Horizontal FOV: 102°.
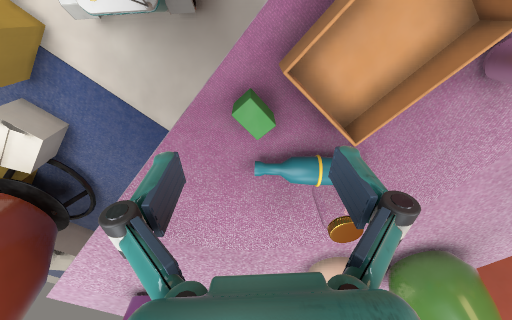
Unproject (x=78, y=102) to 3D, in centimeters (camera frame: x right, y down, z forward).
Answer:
(-99.3, -32.2, 116.9)

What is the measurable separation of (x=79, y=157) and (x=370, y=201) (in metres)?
1.772

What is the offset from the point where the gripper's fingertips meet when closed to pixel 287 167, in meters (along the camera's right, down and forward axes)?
(0.057, 0.011, 0.250)

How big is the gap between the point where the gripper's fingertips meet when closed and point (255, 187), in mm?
334

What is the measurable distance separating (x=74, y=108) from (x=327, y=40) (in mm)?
1448

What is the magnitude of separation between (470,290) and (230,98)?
0.728 m

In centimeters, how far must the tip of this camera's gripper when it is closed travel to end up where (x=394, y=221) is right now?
7.9

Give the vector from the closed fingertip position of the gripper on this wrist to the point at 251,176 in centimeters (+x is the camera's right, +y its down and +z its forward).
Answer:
(-1.1, 3.3, 31.0)

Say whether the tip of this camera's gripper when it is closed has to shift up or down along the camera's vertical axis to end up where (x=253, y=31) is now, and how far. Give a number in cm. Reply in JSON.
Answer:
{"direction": "up", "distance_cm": 18.3}

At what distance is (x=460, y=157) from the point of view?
42.7cm

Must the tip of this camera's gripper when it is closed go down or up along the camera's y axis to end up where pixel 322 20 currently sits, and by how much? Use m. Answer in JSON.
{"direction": "up", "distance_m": 0.180}

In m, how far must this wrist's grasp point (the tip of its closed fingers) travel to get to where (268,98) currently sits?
0.239

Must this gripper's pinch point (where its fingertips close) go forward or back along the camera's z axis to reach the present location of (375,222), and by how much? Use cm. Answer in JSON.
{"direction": "back", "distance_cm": 5.3}

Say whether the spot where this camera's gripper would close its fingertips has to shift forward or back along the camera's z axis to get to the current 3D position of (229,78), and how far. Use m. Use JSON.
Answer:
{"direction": "forward", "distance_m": 0.194}

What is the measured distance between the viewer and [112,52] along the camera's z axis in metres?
1.036

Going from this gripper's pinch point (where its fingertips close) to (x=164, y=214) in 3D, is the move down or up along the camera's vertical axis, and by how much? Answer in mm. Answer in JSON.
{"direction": "down", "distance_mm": 25}

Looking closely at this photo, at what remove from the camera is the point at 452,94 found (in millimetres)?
351

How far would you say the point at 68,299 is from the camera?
30.41 inches

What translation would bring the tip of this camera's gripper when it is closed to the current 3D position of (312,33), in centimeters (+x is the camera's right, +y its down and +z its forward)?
(7.1, -16.4, 13.1)

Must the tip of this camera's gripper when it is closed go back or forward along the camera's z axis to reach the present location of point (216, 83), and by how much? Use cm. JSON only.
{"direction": "forward", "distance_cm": 19.8}
